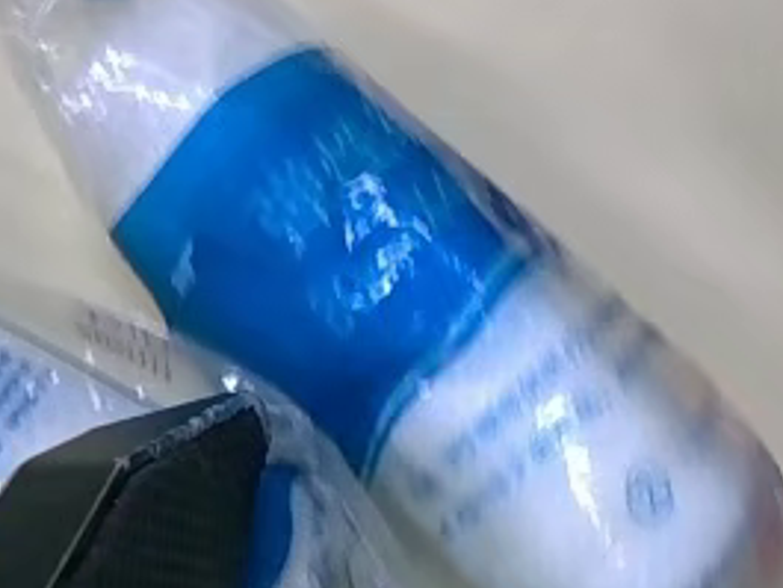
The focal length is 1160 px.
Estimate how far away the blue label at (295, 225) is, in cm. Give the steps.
True size ≈ 4.2 cm
Edges: (186, 140), (456, 351)
Size in pixels = sqrt((456 - 186)^2 + (351 - 140)^2) = 343 px
Distance = focal length * true size / size in pixels = 1160 * 4.2 / 343 = 14.2 cm
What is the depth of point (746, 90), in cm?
19.9
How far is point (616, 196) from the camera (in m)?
0.188
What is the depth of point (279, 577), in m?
0.127
